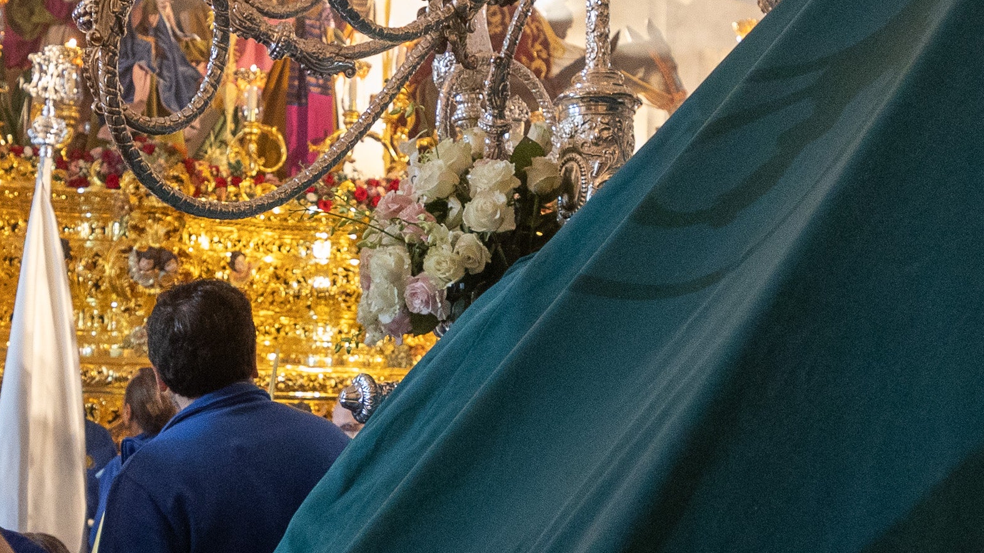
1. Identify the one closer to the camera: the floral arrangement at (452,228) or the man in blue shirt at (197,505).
man in blue shirt
